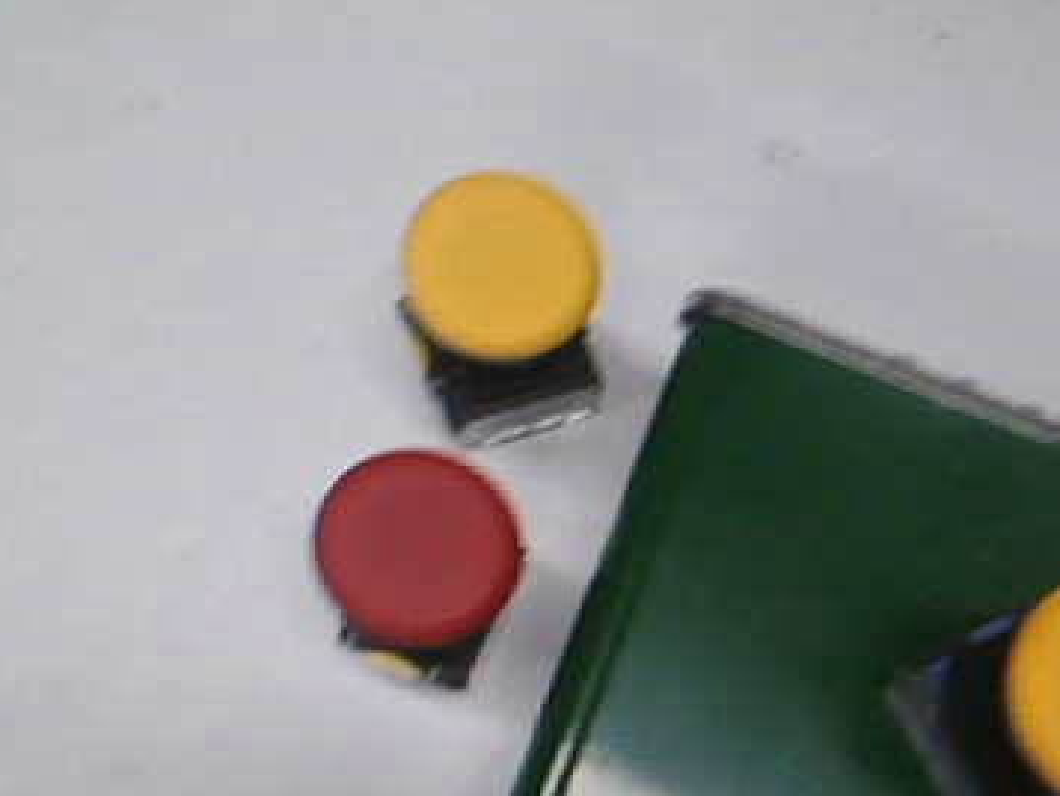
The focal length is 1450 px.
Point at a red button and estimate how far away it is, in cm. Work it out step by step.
Position in the image: (414, 533)
Edge pixels: (316, 550), (521, 550)
Span in the image = 521 − 316 = 205 px
Actual span ≈ 3.7 cm
Distance from the camera = focal length × actual span / span in the image = 1450 × 3.7 / 205 = 26.2 cm
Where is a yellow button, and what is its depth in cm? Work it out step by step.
Position in the image: (500, 250)
Edge pixels: (402, 267), (598, 267)
Span in the image = 598 − 402 = 196 px
Actual span ≈ 3.7 cm
Distance from the camera = focal length × actual span / span in the image = 1450 × 3.7 / 196 = 27.4 cm
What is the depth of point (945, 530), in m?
0.289
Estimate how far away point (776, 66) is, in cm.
37.7
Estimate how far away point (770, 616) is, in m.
0.281
